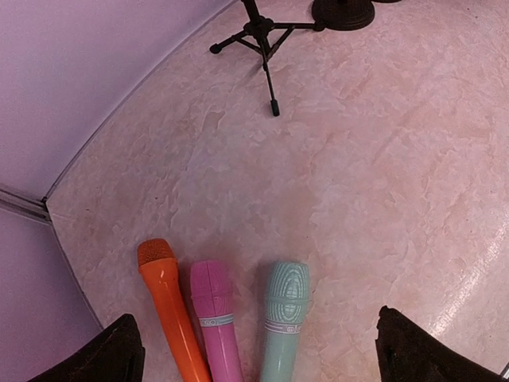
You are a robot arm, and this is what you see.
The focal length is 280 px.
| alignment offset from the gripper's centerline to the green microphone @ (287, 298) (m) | right: 0.03 and down: 0.11 |
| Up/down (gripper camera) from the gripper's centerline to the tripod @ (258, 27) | up |
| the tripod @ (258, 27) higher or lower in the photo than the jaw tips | higher |
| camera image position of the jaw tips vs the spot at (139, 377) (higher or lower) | higher |
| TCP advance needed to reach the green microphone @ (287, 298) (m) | 0.12 |
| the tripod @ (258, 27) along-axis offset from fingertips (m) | 0.33 |
